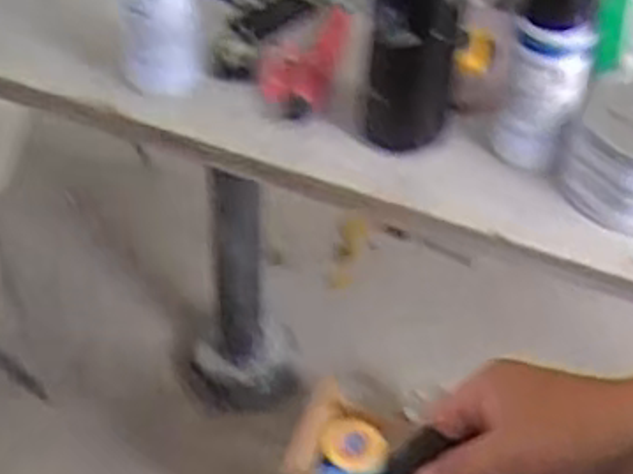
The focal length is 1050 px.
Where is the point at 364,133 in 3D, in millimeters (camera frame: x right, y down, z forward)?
(42, -93, 936)

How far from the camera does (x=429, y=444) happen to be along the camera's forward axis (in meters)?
0.531

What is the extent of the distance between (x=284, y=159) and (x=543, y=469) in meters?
0.474

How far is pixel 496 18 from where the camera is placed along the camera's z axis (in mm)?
1064

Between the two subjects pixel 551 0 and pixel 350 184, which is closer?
pixel 551 0

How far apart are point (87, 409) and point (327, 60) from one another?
2.496 feet

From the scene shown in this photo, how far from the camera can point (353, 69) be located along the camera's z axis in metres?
0.986

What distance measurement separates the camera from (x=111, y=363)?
1.592m

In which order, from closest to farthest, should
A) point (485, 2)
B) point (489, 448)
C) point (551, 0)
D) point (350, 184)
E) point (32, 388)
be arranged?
1. point (489, 448)
2. point (551, 0)
3. point (350, 184)
4. point (485, 2)
5. point (32, 388)

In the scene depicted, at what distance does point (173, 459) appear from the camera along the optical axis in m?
1.529

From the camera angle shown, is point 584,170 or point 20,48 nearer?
point 584,170

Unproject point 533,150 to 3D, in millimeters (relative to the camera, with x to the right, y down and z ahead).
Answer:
(192, -76, 919)

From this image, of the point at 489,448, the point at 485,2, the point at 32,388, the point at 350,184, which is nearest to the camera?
the point at 489,448

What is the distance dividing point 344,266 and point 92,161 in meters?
0.445

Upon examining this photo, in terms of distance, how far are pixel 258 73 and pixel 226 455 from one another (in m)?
0.713

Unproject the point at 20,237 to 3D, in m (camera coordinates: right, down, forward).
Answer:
(-0.416, -0.002, 1.548)

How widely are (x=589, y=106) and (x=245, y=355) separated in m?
0.832

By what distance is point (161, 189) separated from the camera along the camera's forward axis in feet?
5.669

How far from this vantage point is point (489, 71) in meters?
0.994

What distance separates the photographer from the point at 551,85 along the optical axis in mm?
854

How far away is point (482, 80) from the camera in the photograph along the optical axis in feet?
3.236

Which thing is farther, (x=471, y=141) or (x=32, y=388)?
(x=32, y=388)
